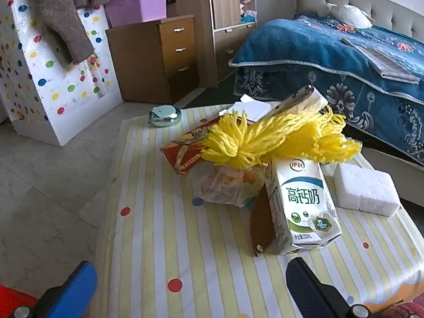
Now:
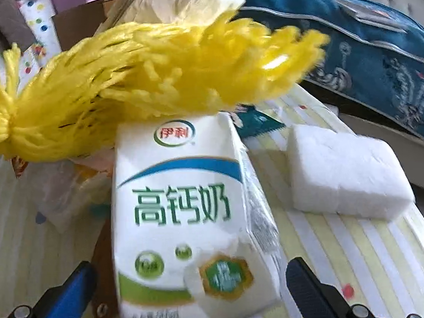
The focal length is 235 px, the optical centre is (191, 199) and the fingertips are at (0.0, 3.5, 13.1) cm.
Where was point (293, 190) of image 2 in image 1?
[338, 196]
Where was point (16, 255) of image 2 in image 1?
[183, 224]
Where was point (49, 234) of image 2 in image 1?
[208, 211]
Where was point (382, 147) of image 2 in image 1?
[385, 177]
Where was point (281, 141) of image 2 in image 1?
[330, 171]
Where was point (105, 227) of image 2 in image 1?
[255, 207]
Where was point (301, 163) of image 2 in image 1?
[343, 183]
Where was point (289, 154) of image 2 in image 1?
[335, 178]
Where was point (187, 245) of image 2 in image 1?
[306, 212]
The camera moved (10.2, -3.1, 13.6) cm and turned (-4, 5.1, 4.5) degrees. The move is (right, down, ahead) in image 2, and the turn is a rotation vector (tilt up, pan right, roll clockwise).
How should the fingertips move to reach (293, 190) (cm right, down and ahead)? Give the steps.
Match in image 1: (338, 196)
Lens distortion: too large to triangulate
Estimated depth: about 14.4 cm
Right of the camera: about 6.8 cm
Down from the camera: about -0.5 cm
From the fingertips = (right, down, depth) - fingertips = (6.8, -0.5, 14.4) - (0.0, 3.5, 13.1) = (6.8, -4.0, 1.3) cm
Between the fingers? no
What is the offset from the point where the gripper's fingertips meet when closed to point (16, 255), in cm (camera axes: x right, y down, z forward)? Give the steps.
Match in image 1: (183, 224)
Lens distortion: too large to triangulate
Estimated depth: about 14.1 cm
Right of the camera: about -13.5 cm
Down from the camera: about 4.3 cm
From the fingertips = (right, down, depth) - fingertips = (-13.5, 4.3, 14.1) - (0.0, 3.5, 13.1) = (-13.5, 0.8, 1.0) cm
Between the fingers? no
